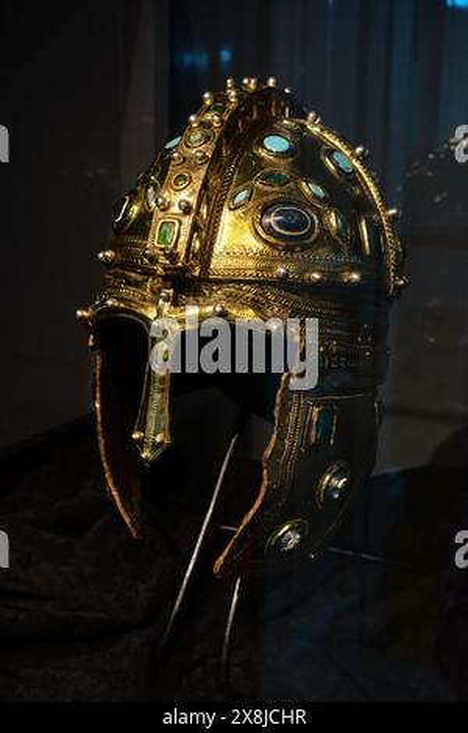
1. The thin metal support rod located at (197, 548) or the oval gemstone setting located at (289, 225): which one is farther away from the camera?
thin metal support rod
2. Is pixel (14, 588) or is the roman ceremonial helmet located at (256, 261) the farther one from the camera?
pixel (14, 588)
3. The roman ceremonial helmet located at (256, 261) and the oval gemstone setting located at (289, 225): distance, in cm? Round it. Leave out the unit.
3
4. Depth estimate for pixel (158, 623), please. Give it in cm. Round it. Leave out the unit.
84
